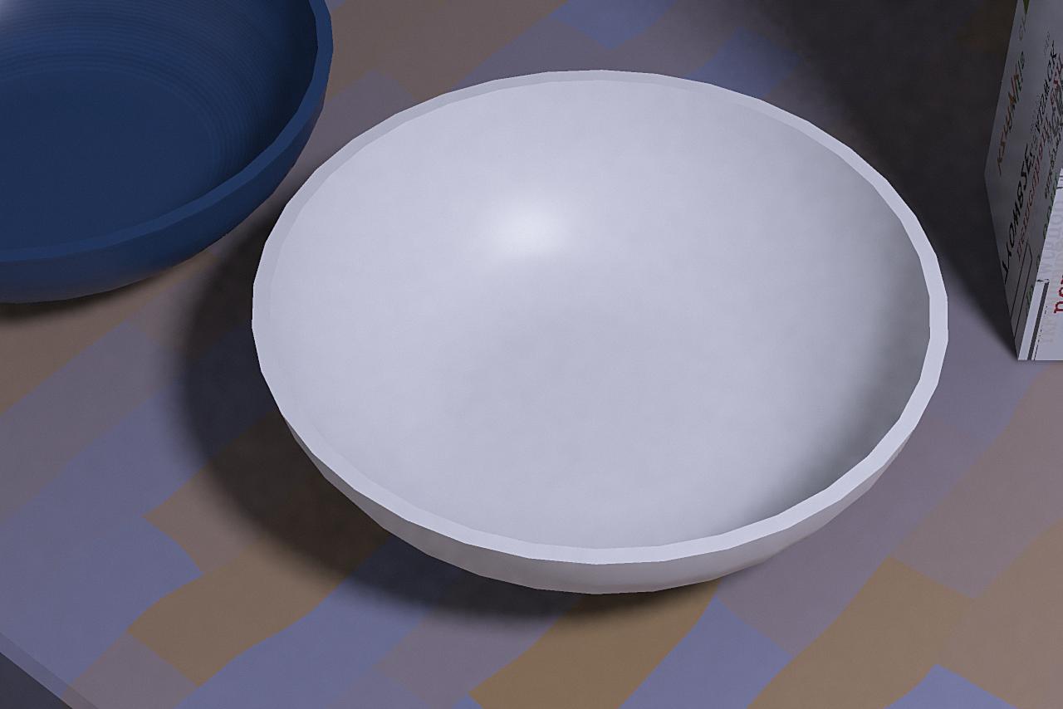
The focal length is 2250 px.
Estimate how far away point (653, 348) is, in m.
0.421
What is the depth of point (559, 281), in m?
0.431
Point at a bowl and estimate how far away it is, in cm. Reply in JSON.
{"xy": [600, 328], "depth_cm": 42.4}
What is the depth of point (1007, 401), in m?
0.417
